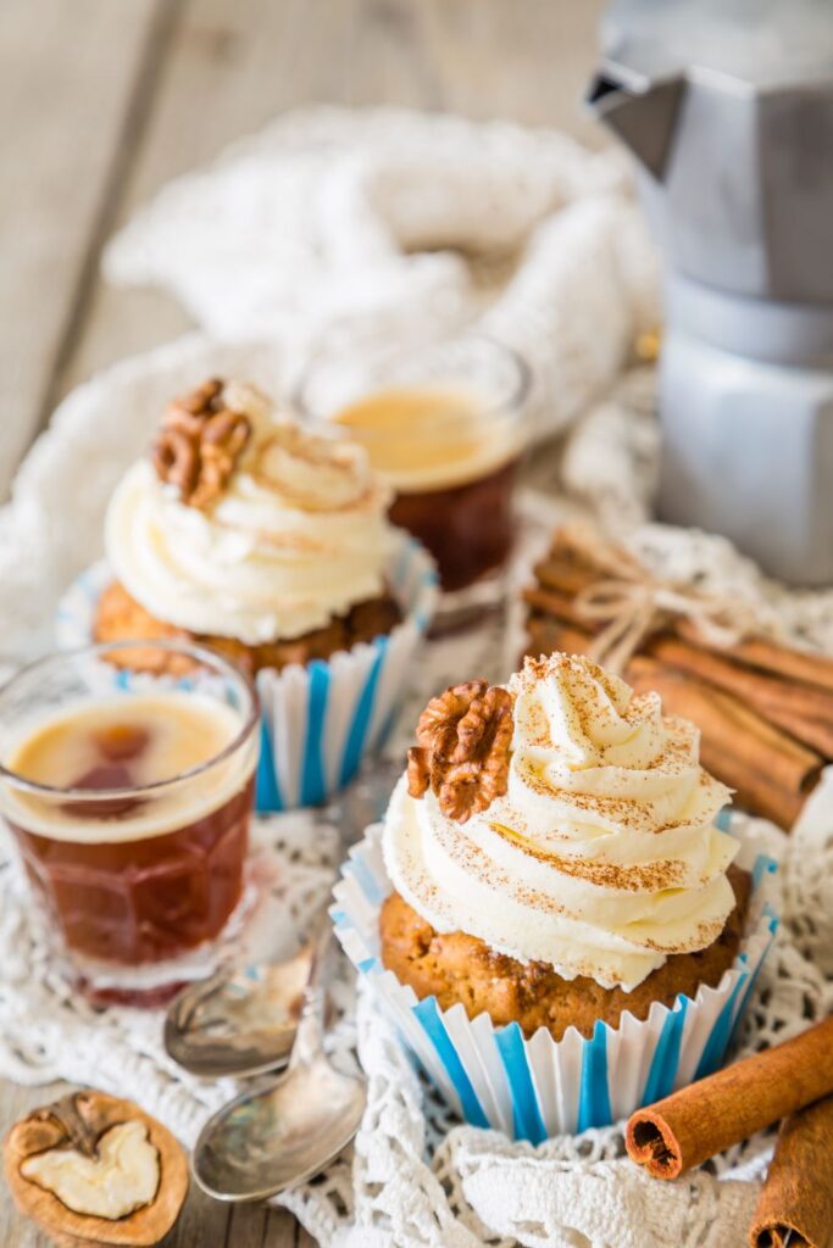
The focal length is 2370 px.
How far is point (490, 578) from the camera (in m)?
0.61
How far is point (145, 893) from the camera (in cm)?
48.1
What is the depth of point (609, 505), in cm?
60.5
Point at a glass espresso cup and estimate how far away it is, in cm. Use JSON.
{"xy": [436, 444], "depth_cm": 58.8}
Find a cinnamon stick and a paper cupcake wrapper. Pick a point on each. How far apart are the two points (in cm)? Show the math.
Cinnamon stick: at (736, 741), depth: about 51.1 cm
Paper cupcake wrapper: at (540, 1060), depth: about 43.1 cm
Difference in the image plane: about 7.1 cm
Depth difference = 51.1 - 43.1 = 8.0 cm
Distance = sqrt(difference in the image plane^2 + depth difference^2) = sqrt(7.1^2 + 8.0^2) = 10.7 cm
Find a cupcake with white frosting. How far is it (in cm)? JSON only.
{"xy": [557, 901], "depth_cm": 42.4}
